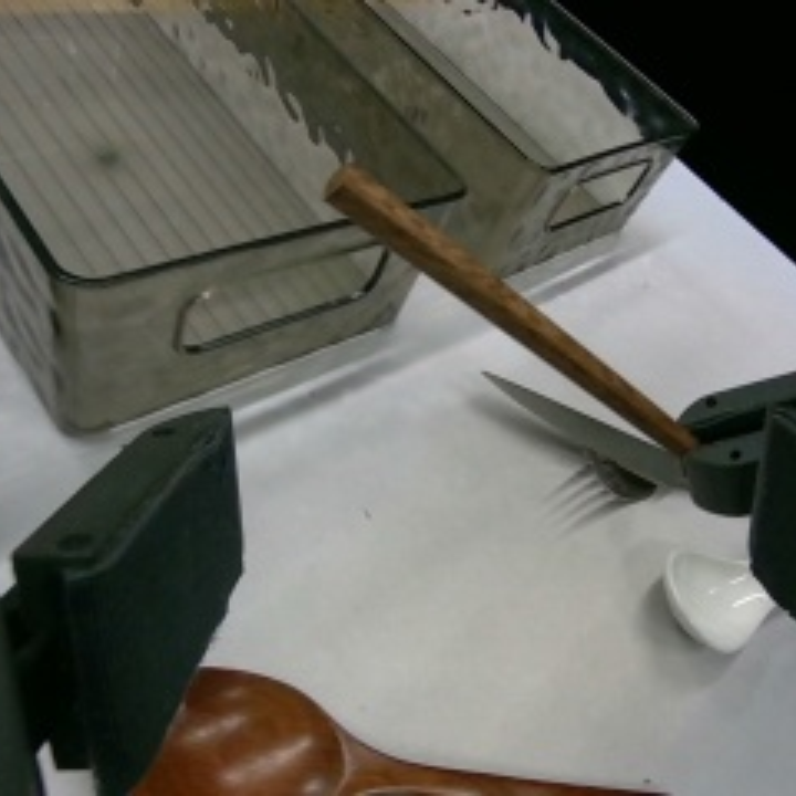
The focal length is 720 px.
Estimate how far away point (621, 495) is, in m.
0.316
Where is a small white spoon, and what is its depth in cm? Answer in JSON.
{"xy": [718, 598], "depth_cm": 28.6}
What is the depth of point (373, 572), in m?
0.252
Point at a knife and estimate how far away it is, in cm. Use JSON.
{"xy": [575, 429], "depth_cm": 31.4}
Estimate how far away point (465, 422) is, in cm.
30.8
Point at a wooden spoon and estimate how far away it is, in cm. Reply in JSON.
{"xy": [286, 747], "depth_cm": 19.3}
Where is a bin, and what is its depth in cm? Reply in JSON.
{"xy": [154, 184], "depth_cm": 31.8}
